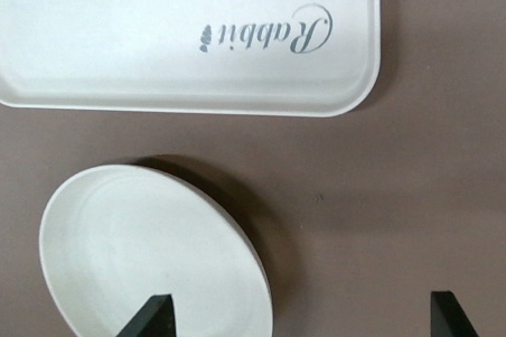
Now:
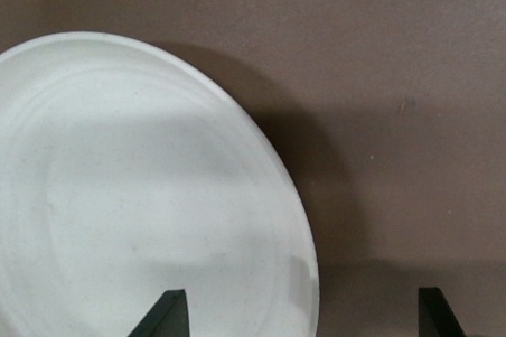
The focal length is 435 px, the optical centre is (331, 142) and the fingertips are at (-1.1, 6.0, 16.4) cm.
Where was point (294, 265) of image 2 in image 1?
[260, 287]
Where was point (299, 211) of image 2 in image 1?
[257, 258]
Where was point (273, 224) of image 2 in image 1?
[246, 264]
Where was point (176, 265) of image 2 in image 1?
[193, 284]
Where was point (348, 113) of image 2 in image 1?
[285, 200]
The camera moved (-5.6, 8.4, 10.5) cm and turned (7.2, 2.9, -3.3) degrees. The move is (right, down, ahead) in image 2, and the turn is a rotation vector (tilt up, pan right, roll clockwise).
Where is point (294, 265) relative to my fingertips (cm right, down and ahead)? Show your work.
Same point in image 1: (260, 287)
Lens distortion: small
With the camera's turn undone = (260, 287) rotated by (-7.2, -2.9, 3.3) degrees = (222, 347)
Shift in y = 347 - 265 = 82 px
Pixels from centre = 347 - 142 = 205 px
Depth = (focal length × move down - pixels from centre × move ahead) / shift = (435 × 8.4 - 205 × 10.5) / 82 = (3654 - 2152.5) / 82 = 1501.5 / 82 = 18.3 cm
Right of the camera = (x - centre x) × depth / focal length = (294 - 331) × 18.3 / 435 = -1.6 cm
Down from the camera = (y - centre y) × depth / focal length = (265 - 142) × 18.3 / 435 = 5.2 cm
Offset = (right, down, depth) - fingertips = (-1.6, 5.2, 18.3) - (-1.1, 6.0, 16.4) = (-0.5, -0.8, 1.9) cm
Between the fingers? no
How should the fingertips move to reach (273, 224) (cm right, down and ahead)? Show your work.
Same point in image 1: (246, 264)
Lens distortion: small
With the camera's turn undone = (246, 264) rotated by (-7.2, -2.9, 3.3) degrees = (210, 321)
Shift in y = 321 - 224 = 97 px
Pixels from centre = 321 - 142 = 179 px
Depth = (focal length × move down - pixels from centre × move ahead) / shift = (435 × 8.4 - 179 × 10.5) / 97 = (3654 - 1879.5) / 97 = 1774.5 / 97 = 18.3 cm
Right of the camera = (x - centre x) × depth / focal length = (273 - 331) × 18.3 / 435 = -2.4 cm
Down from the camera = (y - centre y) × depth / focal length = (224 - 142) × 18.3 / 435 = 3.4 cm
Offset = (right, down, depth) - fingertips = (-2.4, 3.4, 18.3) - (-1.1, 6.0, 16.4) = (-1.3, -2.6, 1.9) cm
Between the fingers? no
